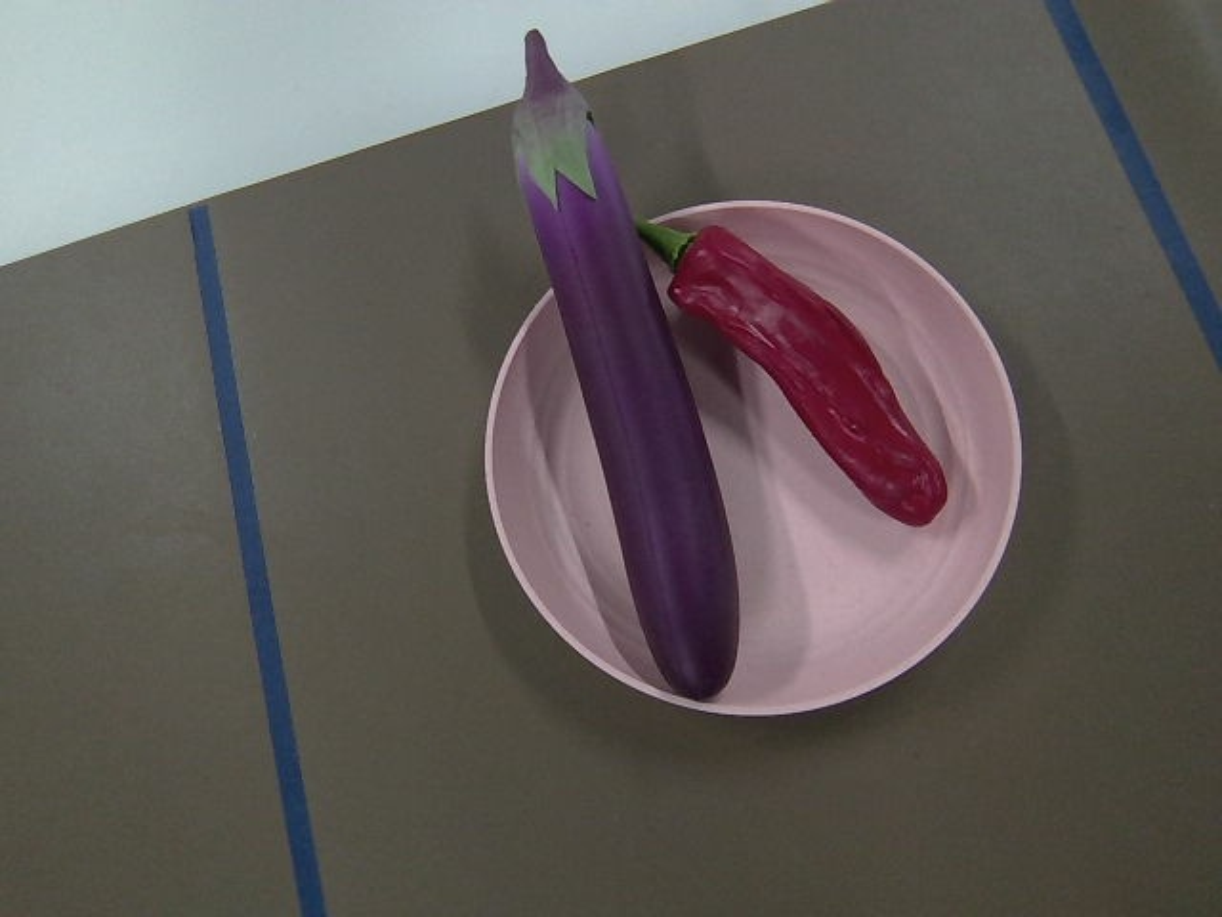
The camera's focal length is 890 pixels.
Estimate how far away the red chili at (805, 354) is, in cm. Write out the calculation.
Actual span ≈ 13.9 cm
Edges: (685, 233), (945, 497)
Span in the image = √((945 − 685)² + (497 − 233)²) = 371 px
Depth = focal length × actual span ÷ span in the image = 890 × 13.9 ÷ 371 = 33.3 cm
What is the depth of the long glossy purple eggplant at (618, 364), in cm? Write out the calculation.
Actual span ≈ 3.7 cm
Edges: (578, 376), (674, 349)
Span in the image = √((674 − 578)² + (376 − 349)²) = 100 px
Depth = focal length × actual span ÷ span in the image = 890 × 3.7 ÷ 100 = 32.9 cm
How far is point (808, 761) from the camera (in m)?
0.333
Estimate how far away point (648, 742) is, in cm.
34.2
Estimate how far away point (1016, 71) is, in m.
0.382
